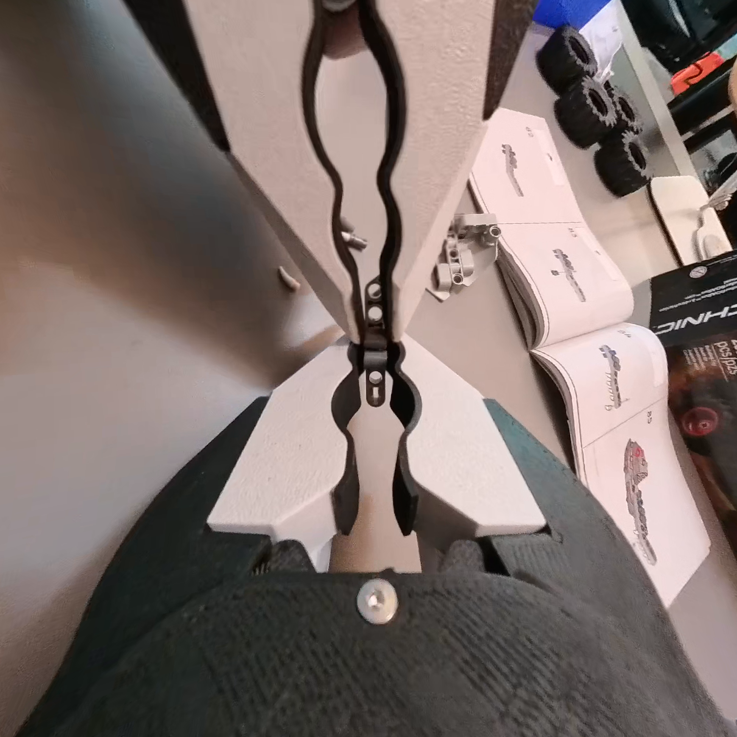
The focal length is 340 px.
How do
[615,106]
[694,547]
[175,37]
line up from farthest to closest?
[615,106] → [694,547] → [175,37]

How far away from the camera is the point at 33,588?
0.347 feet

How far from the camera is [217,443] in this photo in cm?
8.1

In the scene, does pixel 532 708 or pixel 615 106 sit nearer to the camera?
pixel 532 708

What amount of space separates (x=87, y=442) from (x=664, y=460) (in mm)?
364

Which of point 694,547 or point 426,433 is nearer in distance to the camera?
point 426,433

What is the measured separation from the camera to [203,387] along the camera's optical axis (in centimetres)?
13.7

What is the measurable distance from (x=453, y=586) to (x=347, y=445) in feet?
0.121

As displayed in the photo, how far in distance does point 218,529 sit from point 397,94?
0.099 meters

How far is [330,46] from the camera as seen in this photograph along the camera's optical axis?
0.372 ft

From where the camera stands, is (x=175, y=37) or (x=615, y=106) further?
(x=615, y=106)

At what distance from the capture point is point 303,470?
0.075m

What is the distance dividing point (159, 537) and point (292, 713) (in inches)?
1.47

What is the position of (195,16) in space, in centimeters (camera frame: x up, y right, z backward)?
(7.0, -3.4, -6.8)

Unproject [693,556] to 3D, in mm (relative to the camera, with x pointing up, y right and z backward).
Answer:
(-143, 247, -256)

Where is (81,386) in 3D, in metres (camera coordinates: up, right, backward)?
(-0.006, -0.099, -0.121)

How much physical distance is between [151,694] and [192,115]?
0.204m

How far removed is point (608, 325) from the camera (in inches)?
10.37

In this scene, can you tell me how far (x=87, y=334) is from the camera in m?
0.125

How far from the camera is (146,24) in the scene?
2.69 inches

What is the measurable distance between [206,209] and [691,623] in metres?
0.399

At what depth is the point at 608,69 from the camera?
13.35 inches

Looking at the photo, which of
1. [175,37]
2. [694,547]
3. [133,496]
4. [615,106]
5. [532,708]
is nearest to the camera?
[532,708]
